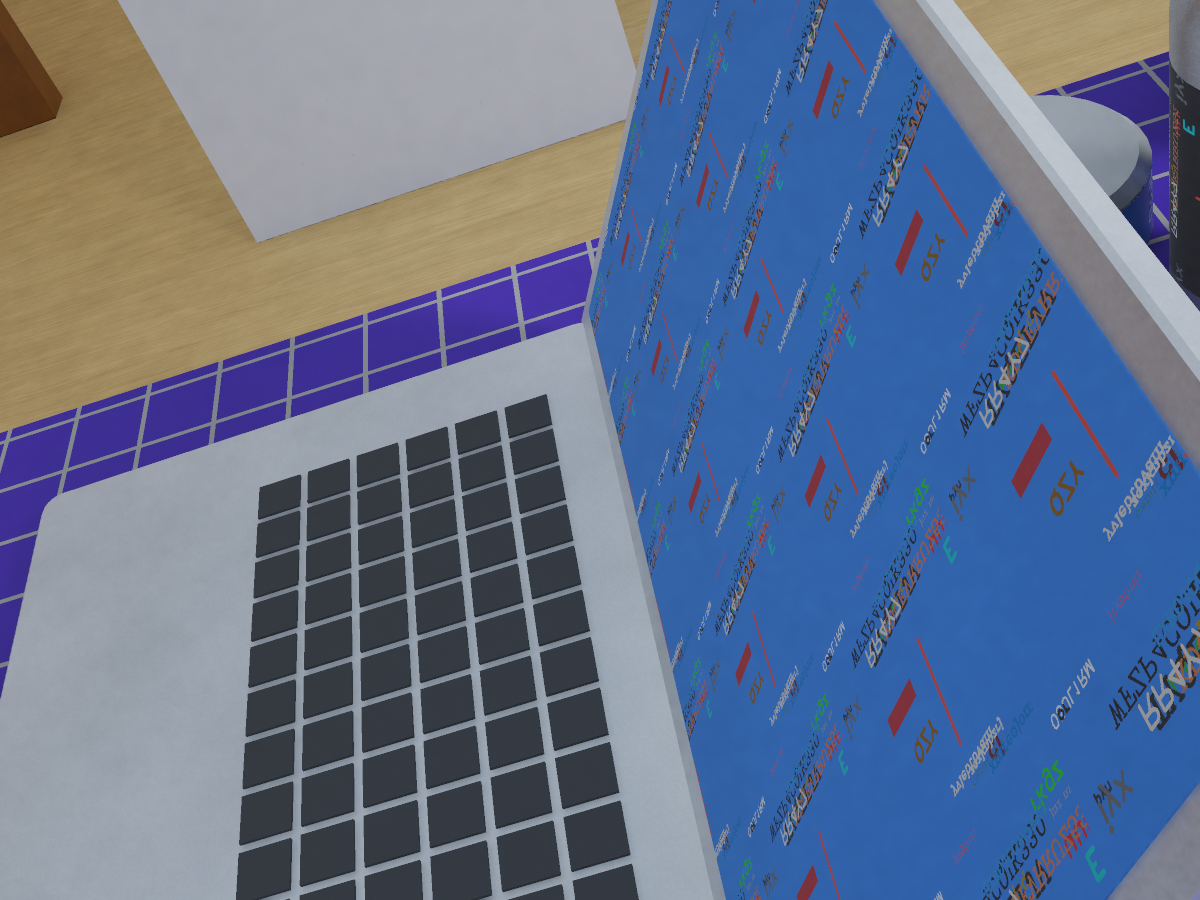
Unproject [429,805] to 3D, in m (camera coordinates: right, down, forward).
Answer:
(-0.047, 0.099, 0.380)

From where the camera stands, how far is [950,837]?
0.730 ft

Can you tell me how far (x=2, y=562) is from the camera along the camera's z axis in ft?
1.75

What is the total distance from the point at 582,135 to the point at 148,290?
757 millimetres

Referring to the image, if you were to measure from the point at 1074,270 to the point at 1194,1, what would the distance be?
218 millimetres

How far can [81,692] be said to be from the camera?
453 millimetres

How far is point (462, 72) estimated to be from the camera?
2091 millimetres

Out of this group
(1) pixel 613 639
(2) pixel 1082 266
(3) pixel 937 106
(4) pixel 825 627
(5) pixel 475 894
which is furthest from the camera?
(1) pixel 613 639

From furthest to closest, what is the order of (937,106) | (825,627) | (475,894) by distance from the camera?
(475,894)
(825,627)
(937,106)

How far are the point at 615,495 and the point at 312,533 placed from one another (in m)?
0.11

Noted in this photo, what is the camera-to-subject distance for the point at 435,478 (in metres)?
0.47

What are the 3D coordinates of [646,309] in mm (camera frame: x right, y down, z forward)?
(14, -44, 423)

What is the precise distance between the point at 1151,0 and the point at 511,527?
6.194ft

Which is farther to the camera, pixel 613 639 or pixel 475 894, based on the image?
pixel 613 639

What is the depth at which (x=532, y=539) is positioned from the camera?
44.0 cm

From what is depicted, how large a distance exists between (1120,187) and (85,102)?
2795 millimetres

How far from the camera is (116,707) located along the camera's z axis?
0.44 m

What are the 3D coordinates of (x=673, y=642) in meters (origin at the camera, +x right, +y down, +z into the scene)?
(0.020, 0.053, 0.379)

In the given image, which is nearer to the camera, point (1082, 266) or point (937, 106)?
point (1082, 266)

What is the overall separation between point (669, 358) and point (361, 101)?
5.979ft

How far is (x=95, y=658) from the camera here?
0.46 meters

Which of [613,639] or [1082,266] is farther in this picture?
[613,639]

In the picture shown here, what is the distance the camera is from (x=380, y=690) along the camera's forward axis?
1.360 feet
